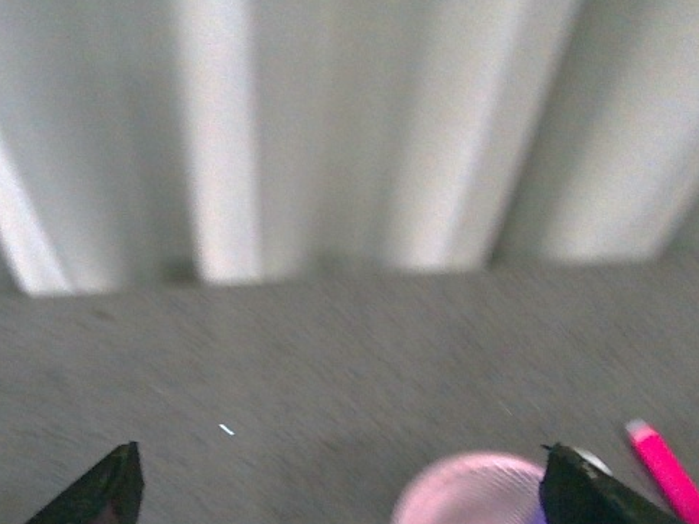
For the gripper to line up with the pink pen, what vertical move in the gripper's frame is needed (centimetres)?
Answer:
19.3cm down
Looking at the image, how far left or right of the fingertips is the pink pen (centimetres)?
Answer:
24.6cm right
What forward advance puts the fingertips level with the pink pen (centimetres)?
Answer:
20.5cm
